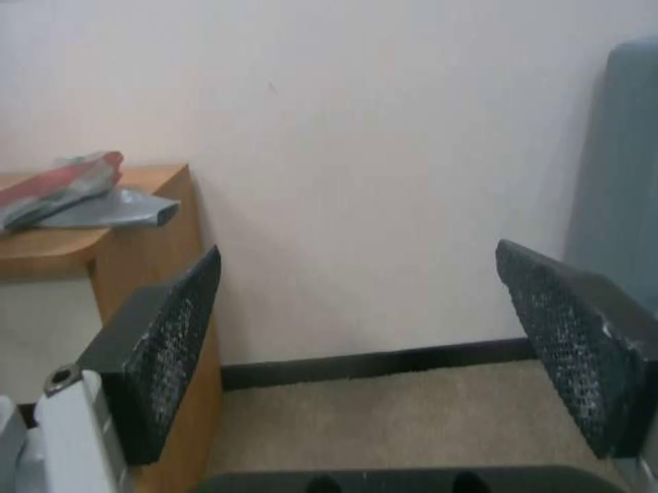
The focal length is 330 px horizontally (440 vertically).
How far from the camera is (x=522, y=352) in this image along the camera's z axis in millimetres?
883

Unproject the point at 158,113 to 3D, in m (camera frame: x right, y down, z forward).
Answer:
(-0.336, -0.197, 0.651)

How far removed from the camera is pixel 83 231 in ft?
1.34

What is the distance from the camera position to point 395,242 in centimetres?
76.9

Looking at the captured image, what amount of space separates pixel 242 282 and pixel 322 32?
1.431ft

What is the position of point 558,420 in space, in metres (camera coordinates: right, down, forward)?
(0.535, 0.304, 0.769)

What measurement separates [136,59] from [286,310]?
1.620 feet

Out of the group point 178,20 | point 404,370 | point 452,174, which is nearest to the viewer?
point 178,20

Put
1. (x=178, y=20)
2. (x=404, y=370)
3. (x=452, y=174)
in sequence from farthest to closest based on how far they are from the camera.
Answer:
(x=404, y=370), (x=452, y=174), (x=178, y=20)

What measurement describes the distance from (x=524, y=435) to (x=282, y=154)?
2.299 ft

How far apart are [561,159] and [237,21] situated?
722mm

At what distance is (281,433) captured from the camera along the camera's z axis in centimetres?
74.3

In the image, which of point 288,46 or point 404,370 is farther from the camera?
point 404,370

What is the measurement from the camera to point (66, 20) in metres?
0.59

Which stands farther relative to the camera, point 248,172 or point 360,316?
point 360,316

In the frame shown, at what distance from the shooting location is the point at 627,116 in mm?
636

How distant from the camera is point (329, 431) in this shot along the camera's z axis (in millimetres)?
742

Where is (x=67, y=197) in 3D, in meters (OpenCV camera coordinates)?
(-0.339, -0.048, 0.426)

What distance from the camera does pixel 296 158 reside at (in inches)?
27.42

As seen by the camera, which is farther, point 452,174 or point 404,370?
point 404,370

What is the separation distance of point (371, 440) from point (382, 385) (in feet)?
0.44

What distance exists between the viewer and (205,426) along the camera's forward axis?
27.66 inches

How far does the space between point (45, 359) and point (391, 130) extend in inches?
24.89
